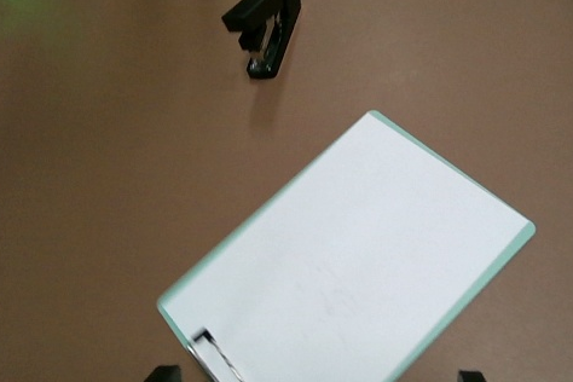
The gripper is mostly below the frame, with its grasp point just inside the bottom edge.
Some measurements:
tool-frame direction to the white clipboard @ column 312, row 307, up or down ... down
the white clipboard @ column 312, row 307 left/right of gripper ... left
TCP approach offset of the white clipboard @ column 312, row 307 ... 0.262 m
